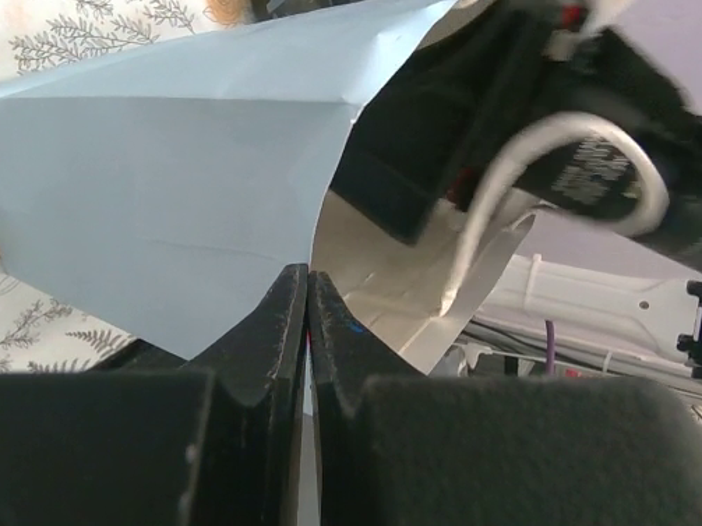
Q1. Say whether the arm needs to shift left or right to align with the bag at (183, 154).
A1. For the bag at (183, 154), it's left.

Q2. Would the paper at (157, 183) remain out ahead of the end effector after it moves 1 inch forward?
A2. yes

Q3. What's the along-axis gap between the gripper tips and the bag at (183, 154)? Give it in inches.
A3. The bag at (183, 154): 1.4 inches.

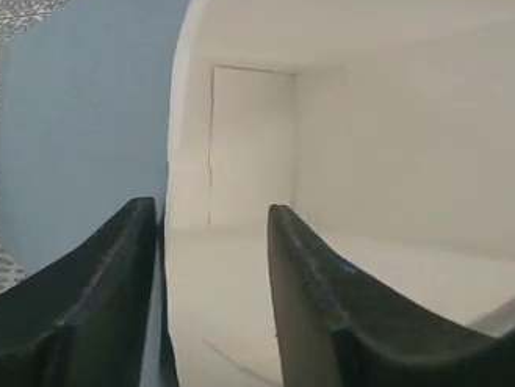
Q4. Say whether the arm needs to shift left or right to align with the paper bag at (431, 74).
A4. For the paper bag at (431, 74), it's right.

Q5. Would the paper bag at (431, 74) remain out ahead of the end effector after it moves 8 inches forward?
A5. no

